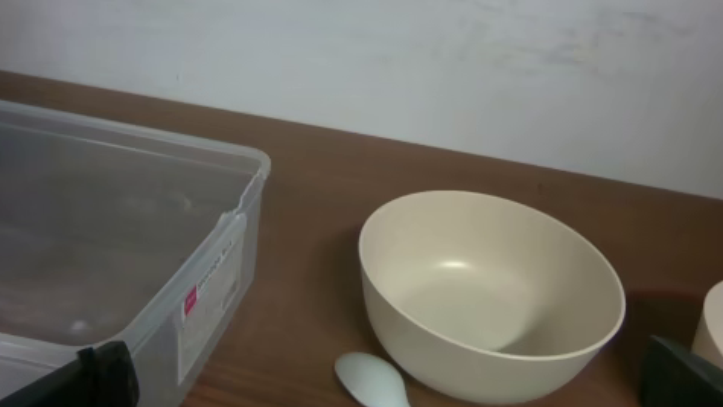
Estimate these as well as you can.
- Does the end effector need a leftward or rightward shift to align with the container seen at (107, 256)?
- Left, judging by the image.
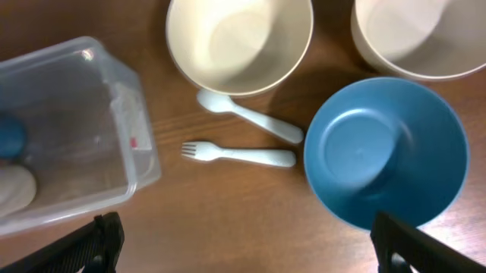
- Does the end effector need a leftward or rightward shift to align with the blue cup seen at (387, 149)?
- Right, judging by the image.
